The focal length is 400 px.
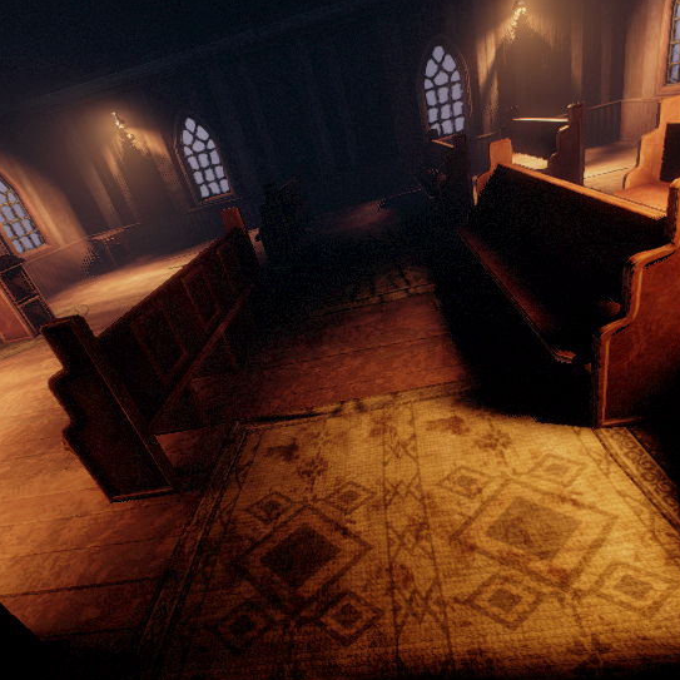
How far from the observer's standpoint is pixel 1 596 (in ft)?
7.84

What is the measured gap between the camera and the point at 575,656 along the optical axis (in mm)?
1440

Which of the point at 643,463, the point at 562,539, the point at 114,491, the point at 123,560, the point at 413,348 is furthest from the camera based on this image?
the point at 413,348

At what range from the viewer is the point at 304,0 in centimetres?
828

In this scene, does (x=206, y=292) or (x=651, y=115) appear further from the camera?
(x=651, y=115)

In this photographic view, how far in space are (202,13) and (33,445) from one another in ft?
29.8

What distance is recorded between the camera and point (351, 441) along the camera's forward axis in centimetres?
268

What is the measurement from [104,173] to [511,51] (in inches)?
401

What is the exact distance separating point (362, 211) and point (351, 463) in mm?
7795

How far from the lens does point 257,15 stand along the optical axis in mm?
8462

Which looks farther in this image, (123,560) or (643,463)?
(123,560)

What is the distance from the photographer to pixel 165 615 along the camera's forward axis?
2.00 meters

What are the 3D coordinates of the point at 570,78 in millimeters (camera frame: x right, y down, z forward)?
(5167, -5869, 8606)

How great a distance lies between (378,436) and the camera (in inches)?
104

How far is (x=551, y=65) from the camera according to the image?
335 inches

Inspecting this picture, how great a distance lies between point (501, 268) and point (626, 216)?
118 cm

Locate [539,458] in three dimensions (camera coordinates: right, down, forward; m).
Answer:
(1.08, 0.64, 2.17)

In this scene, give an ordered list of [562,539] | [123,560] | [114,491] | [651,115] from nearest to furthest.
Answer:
1. [562,539]
2. [123,560]
3. [114,491]
4. [651,115]

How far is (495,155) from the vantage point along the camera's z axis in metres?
4.19

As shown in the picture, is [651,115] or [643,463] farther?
[651,115]

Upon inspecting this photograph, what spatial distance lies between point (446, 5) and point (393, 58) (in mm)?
1410

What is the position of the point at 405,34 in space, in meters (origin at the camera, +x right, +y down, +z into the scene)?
(1.42, -6.66, 8.43)

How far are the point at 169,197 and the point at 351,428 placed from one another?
993cm
